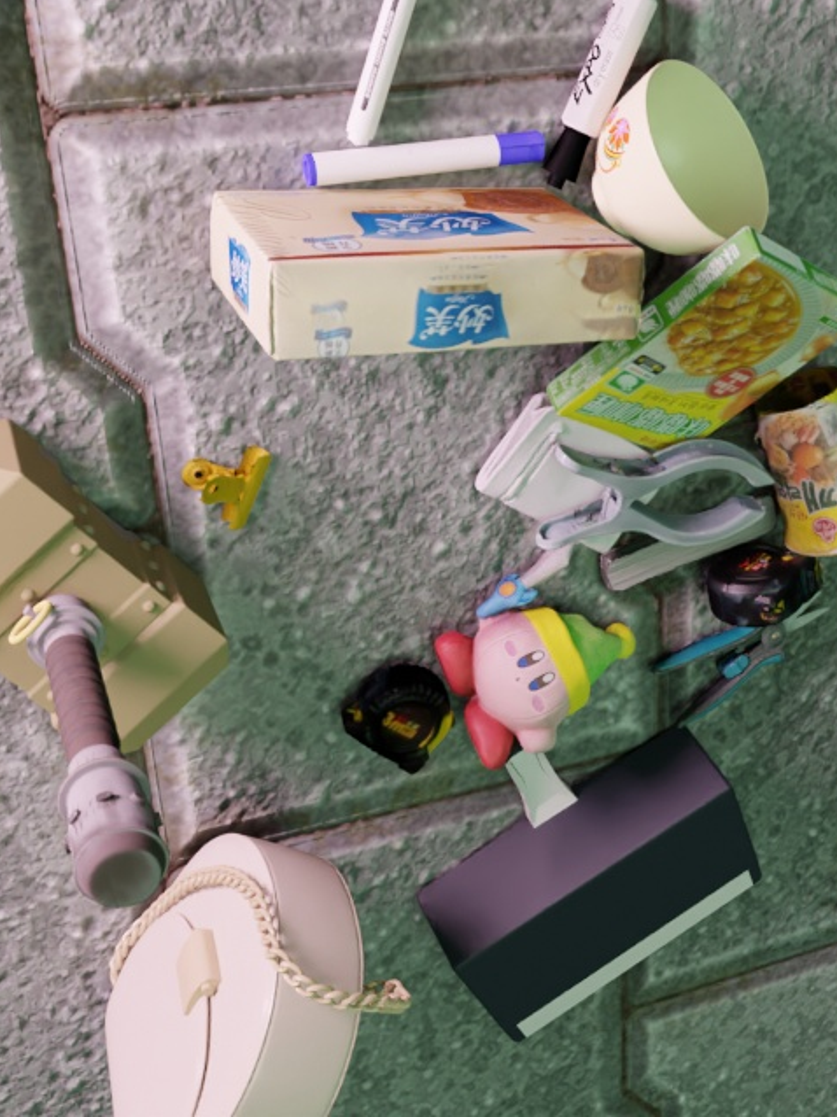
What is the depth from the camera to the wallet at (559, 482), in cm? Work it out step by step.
Opposite edges: (474, 488), (650, 454)
True size parallel to the image plane ≈ 11.9 cm
Size in pixels = √((650 − 474)² + (488 − 454)²) = 179 px
Focal length ≈ 1610 px
Distance from the camera = focal length × true size / size in pixels = 1610 × 11.9 / 179 = 107.0 cm
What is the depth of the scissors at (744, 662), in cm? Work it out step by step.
Opposite edges: (678, 723), (829, 607)
True size parallel to the image plane ≈ 14.1 cm
Size in pixels = √((829 − 678)² + (723 − 607)²) = 190 px
Distance from the camera = focal length × true size / size in pixels = 1610 × 14.1 / 190 = 119.5 cm
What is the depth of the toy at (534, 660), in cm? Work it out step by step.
Opposite edges: (617, 621), (489, 768)
True size parallel to the image plane ≈ 13.3 cm
Size in pixels = √((617 − 489)² + (768 − 621)²) = 195 px
Distance from the camera = focal length × true size / size in pixels = 1610 × 13.3 / 195 = 109.8 cm
